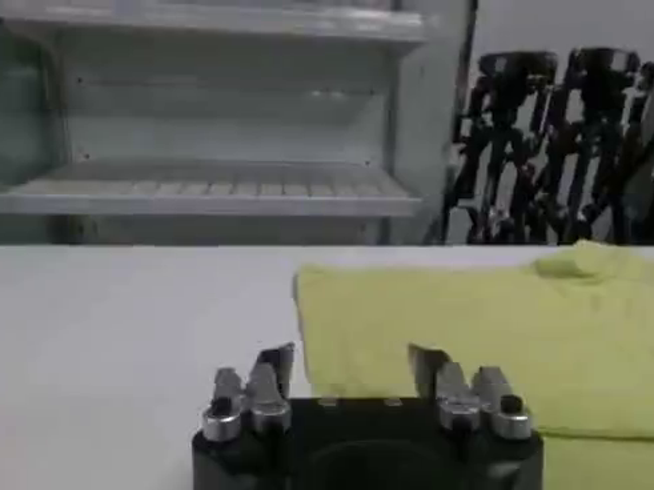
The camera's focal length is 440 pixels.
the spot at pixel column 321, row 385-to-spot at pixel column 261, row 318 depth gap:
78 mm
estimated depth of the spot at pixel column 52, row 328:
338 mm
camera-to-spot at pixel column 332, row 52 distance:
1208 mm
